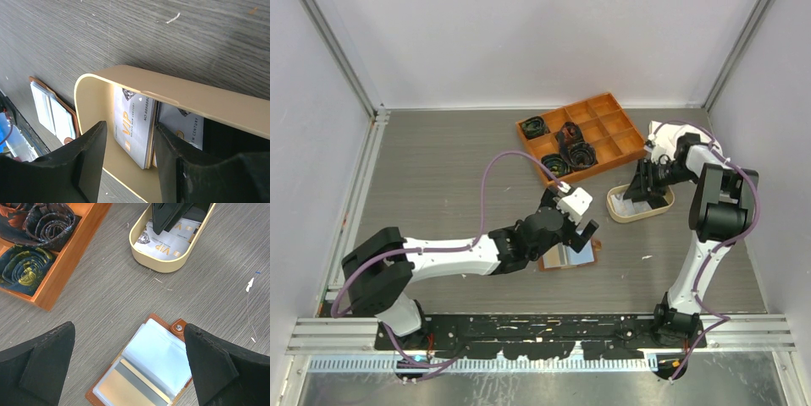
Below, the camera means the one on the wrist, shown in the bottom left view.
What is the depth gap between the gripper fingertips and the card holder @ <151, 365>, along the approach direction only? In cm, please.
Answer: 1.8 centimetres
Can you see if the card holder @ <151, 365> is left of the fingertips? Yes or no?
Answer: No
